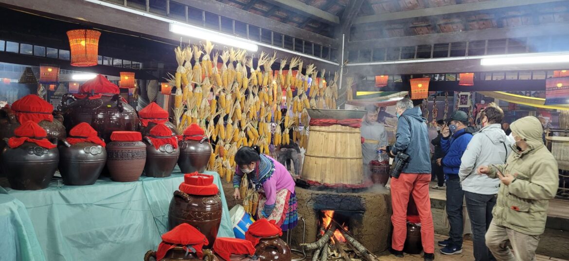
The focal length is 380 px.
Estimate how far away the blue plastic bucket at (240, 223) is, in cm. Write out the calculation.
Opposite edges: (241, 205), (241, 239)
Actual size ≈ 36.6 cm
Apparent size = 239 - 205 = 34 px
Distance from the camera = focal length × actual size / apparent size = 380 × 36.6 / 34 = 409.1 cm
